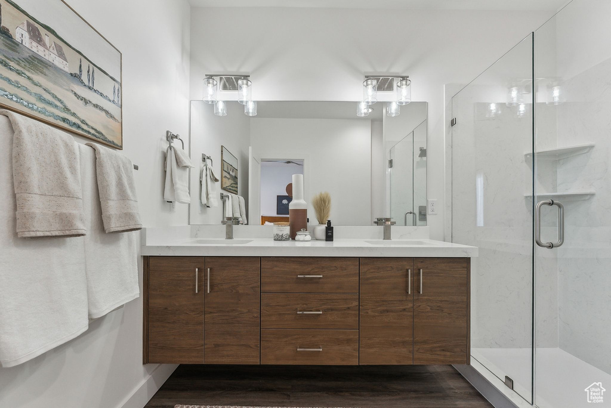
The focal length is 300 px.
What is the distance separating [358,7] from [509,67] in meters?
1.12

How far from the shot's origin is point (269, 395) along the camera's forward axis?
1.65 meters

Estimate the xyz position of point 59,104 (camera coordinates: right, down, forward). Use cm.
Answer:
(-85, -35, 104)

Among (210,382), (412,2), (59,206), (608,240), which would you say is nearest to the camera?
(59,206)

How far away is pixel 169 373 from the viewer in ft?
6.00

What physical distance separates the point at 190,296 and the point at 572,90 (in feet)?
7.25

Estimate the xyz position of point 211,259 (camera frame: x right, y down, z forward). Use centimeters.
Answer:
(-49, 29, 155)

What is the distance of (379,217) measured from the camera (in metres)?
2.17

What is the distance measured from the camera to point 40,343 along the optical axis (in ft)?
2.76

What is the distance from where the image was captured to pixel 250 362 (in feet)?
5.03

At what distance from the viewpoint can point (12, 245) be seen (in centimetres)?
79

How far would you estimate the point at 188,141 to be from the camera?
218 cm

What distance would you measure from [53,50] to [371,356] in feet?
6.02

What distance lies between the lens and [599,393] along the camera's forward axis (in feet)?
4.82

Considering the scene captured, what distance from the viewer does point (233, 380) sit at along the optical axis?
1.79 meters

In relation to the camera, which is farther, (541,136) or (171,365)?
(171,365)

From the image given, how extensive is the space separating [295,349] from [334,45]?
6.72ft

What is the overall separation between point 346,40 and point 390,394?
2.33 meters

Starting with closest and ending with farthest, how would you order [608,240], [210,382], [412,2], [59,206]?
[59,206], [608,240], [210,382], [412,2]

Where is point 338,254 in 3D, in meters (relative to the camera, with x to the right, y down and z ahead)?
(0.17, 0.26, 1.55)

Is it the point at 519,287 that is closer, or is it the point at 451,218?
the point at 519,287

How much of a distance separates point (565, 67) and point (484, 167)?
2.05 feet
